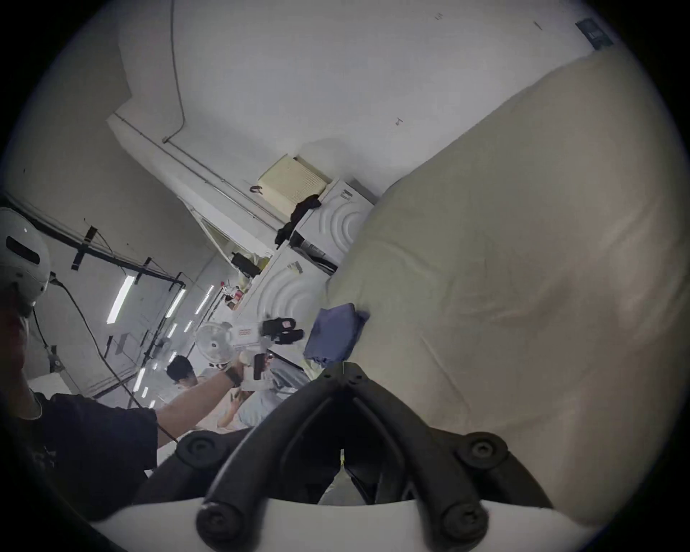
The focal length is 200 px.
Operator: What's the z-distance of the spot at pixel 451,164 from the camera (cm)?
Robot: 60.4 cm
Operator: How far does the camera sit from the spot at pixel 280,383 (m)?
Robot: 1.045 m
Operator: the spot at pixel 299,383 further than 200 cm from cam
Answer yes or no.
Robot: no
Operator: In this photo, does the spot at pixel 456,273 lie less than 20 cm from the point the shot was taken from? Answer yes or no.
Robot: no
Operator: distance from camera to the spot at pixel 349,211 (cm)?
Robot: 136.4 cm
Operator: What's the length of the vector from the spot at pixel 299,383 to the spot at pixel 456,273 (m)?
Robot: 1.083 m
